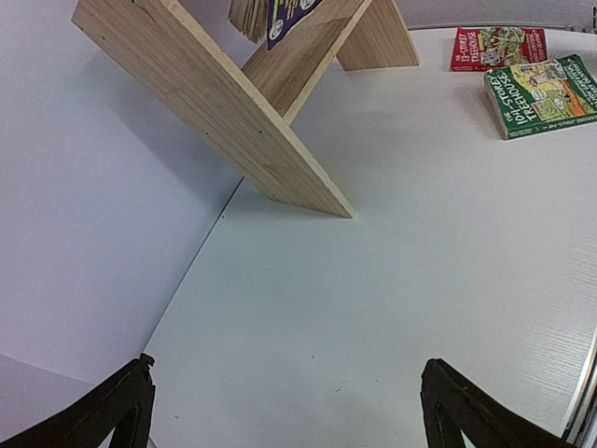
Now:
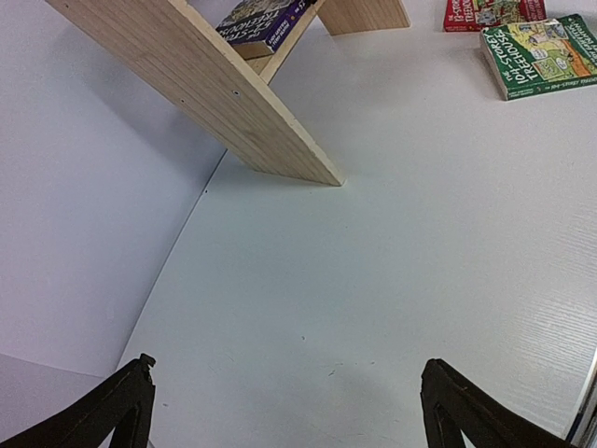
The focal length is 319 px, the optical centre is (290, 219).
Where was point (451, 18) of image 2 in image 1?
[458, 58]
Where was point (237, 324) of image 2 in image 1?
[250, 343]
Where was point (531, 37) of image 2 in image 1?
[531, 78]
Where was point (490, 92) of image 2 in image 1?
[491, 132]
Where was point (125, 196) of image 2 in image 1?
[146, 218]
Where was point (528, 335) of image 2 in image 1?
[519, 357]
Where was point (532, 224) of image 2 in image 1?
[525, 256]
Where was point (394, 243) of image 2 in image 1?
[398, 272]
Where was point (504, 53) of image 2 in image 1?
[506, 94]
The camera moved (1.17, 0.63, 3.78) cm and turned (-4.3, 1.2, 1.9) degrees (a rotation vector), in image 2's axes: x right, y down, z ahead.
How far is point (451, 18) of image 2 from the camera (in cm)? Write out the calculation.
Same point in image 1: (458, 58)
Lens distortion: too large to triangulate
Depth ≈ 46.1 cm
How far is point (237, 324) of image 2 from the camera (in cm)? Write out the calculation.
Same point in image 1: (250, 343)
Lens distortion: too large to triangulate
Depth ≈ 46.0 cm
